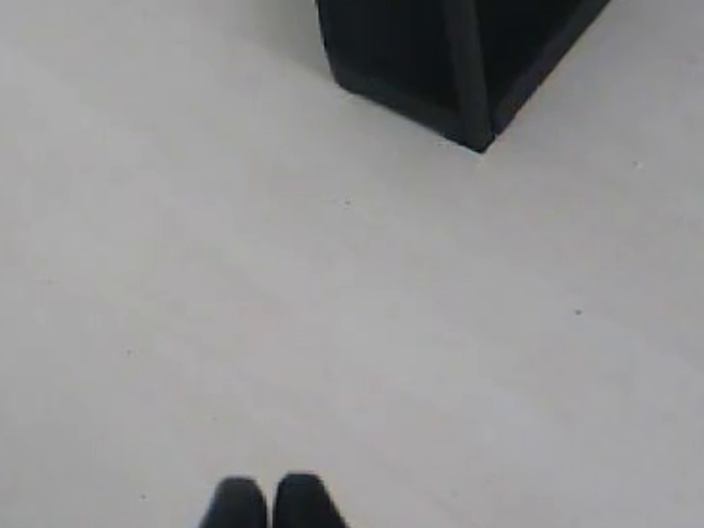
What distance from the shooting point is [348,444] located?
0.438 meters

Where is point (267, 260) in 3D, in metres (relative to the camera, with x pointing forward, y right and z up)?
(0.503, -0.045, 0.002)

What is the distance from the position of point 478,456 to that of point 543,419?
0.033 metres

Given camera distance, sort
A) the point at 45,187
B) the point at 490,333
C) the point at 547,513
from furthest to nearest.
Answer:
the point at 45,187 > the point at 490,333 > the point at 547,513

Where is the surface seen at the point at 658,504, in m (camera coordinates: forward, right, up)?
(0.396, 0.124, -0.098)

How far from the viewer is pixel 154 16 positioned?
0.625 m

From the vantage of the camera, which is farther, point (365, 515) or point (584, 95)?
point (584, 95)

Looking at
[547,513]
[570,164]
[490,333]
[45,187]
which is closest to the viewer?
[547,513]

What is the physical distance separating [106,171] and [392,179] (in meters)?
0.177

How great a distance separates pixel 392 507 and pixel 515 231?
151mm

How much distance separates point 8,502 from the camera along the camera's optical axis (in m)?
0.461

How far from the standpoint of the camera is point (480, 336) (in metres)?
0.452

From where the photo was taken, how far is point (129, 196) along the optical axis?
549 millimetres

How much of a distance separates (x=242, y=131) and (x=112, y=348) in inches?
5.93

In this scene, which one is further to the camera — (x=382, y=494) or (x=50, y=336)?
(x=50, y=336)

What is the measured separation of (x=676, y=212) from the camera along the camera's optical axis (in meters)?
0.464

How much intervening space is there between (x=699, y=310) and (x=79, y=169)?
355 mm

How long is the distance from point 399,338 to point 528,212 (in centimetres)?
9.2

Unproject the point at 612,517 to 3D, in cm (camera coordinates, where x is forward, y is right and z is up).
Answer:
(39.7, 10.6, -10.4)

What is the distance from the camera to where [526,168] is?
1.628 ft

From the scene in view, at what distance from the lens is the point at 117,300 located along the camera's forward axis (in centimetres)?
51.1

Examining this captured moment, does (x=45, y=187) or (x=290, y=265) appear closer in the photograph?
(x=290, y=265)

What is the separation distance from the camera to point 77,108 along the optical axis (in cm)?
59.7
